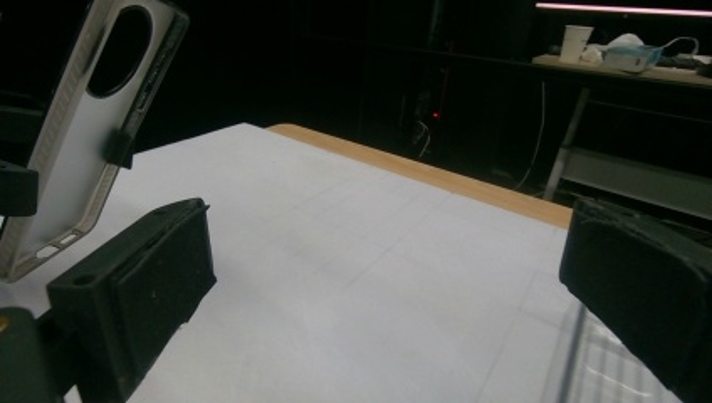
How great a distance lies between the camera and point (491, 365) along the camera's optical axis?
23.8 cm

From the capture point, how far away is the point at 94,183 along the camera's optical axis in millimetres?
248

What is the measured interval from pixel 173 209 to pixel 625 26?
1.693 metres

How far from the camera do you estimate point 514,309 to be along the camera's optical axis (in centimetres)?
28.2

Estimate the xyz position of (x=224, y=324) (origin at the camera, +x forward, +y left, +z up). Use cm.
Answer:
(25.7, 9.2, -8.7)

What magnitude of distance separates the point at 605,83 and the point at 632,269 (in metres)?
1.078

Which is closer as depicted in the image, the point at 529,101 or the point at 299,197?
the point at 299,197

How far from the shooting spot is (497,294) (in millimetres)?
296

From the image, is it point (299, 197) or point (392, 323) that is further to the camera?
point (299, 197)

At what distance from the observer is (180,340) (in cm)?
24.4

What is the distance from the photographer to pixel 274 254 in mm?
330

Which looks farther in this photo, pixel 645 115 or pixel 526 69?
pixel 645 115

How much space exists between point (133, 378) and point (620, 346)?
0.304m

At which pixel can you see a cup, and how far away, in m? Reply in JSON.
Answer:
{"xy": [576, 42], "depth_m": 1.133}

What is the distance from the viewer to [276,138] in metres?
0.595

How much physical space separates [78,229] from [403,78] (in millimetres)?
1545

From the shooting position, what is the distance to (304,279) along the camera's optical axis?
30.2 centimetres

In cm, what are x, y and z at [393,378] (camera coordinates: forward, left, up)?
(22.6, -2.4, -11.0)
